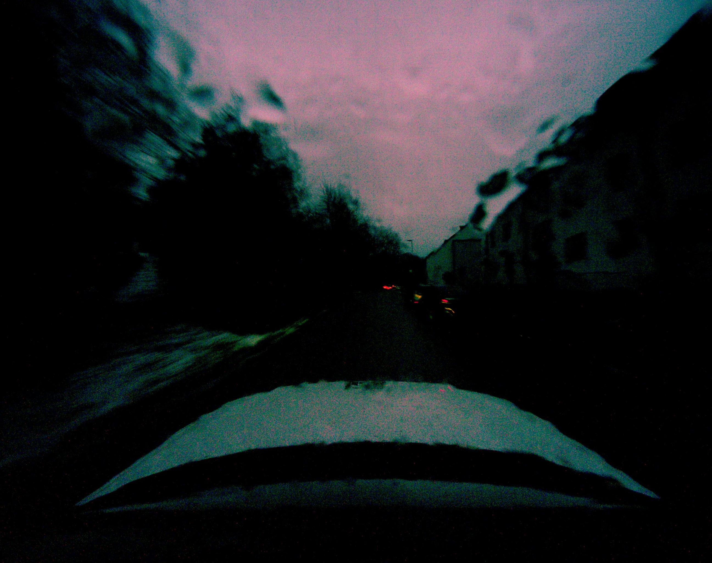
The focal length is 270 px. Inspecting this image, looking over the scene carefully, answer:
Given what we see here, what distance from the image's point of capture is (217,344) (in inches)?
222

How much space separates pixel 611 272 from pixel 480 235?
28.3 m

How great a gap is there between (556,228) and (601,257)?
381 centimetres

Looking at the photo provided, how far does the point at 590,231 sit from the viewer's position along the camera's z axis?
44.8 ft

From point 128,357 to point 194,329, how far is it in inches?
77.2

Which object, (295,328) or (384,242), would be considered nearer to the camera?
(295,328)

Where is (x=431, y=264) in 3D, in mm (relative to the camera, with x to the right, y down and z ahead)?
(10844, -2279, 40890)

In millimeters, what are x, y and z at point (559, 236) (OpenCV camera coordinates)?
(11934, -2578, 16023)

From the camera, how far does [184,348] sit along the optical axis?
17.3 feet

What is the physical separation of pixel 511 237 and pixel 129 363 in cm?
2412

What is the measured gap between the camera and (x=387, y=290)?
219 ft

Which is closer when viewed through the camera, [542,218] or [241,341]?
[241,341]

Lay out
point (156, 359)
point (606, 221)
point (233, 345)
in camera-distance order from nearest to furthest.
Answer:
point (156, 359) < point (233, 345) < point (606, 221)

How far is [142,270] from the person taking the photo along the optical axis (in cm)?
1509

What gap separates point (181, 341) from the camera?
5733 mm

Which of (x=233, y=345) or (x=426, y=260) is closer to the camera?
(x=233, y=345)

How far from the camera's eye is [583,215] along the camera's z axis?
14.1 m

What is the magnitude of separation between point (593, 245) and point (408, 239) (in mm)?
25358

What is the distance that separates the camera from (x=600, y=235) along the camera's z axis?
13047 millimetres

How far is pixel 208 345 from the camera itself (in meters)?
5.67

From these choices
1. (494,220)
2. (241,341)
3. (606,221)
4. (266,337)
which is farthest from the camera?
(494,220)

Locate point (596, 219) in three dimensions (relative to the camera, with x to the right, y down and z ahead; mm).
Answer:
(11691, -2946, 13226)

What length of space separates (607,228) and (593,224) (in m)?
0.85
